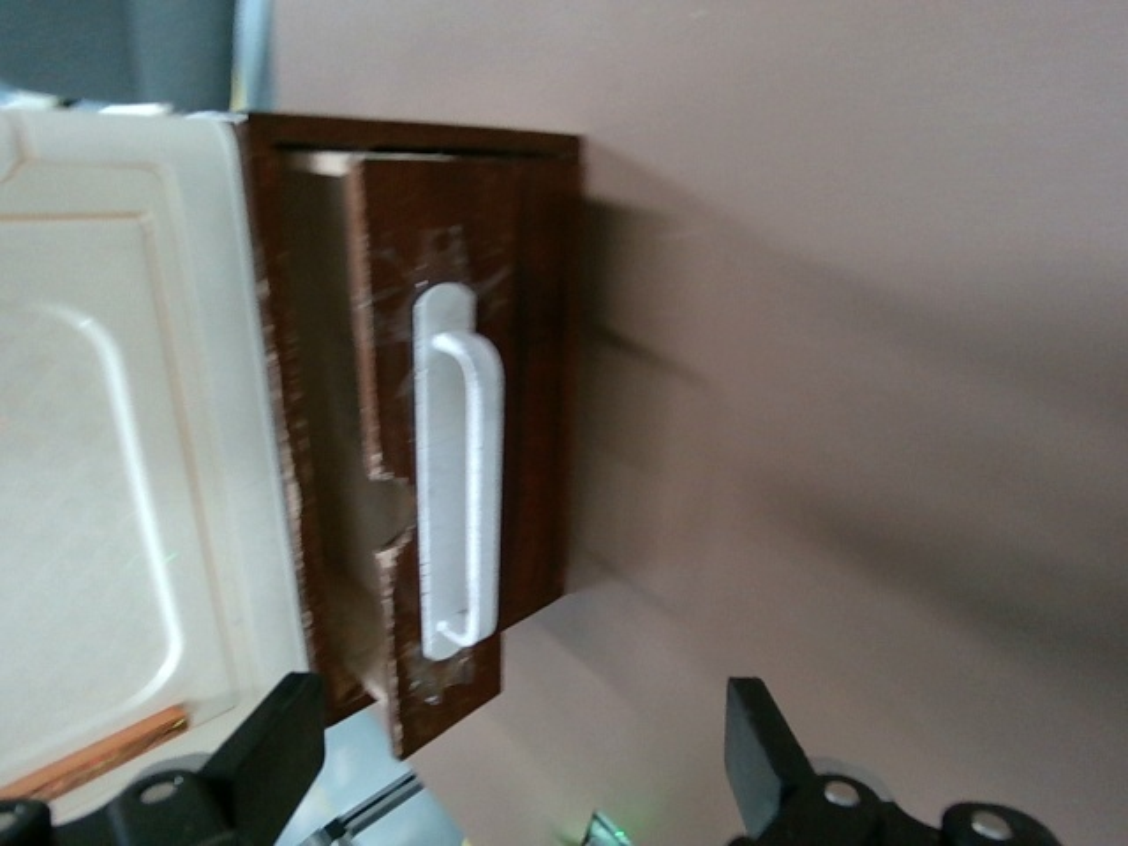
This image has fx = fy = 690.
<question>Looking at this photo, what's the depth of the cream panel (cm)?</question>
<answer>about 30.9 cm</answer>
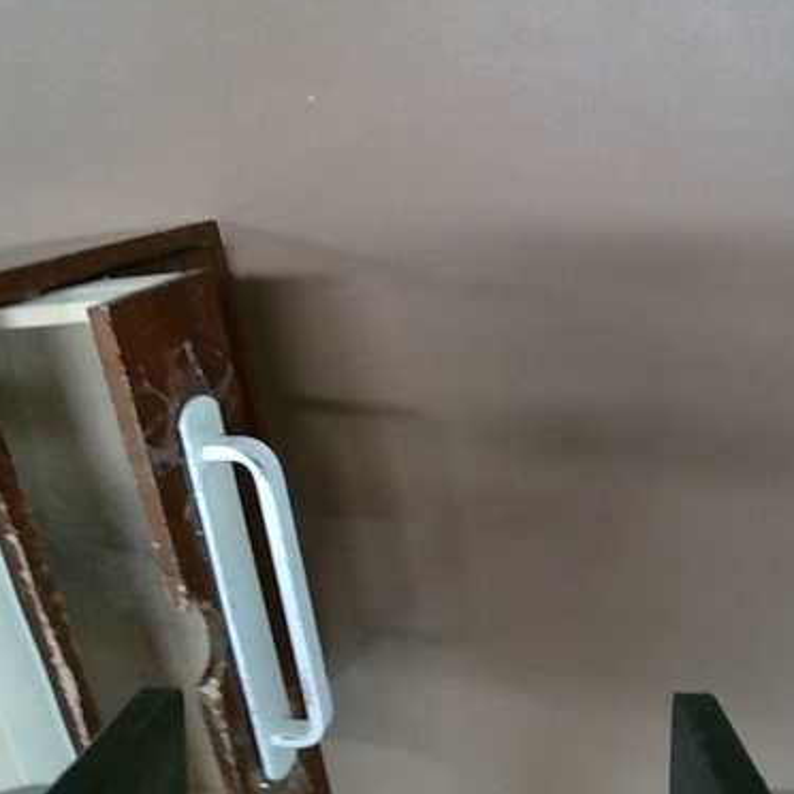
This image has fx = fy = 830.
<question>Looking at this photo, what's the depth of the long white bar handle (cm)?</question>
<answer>about 41.1 cm</answer>
